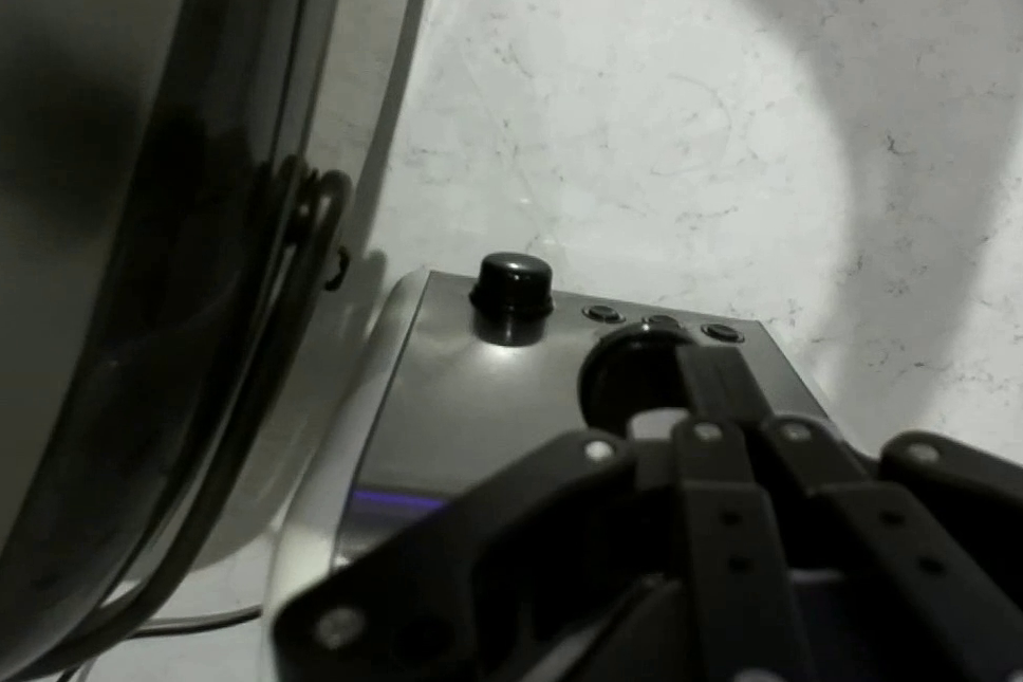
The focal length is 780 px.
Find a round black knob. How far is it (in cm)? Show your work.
Position in the image: (512, 290)
Endpoints: (510, 253), (510, 318)
Size in the image = 318 - 253 = 65 px
True size ≈ 2.3 cm
Depth = focal length * true size / size in the image = 780 * 2.3 / 65 = 27.6 cm
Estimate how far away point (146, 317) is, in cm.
13.4
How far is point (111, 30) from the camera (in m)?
0.110
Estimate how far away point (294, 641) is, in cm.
8.2
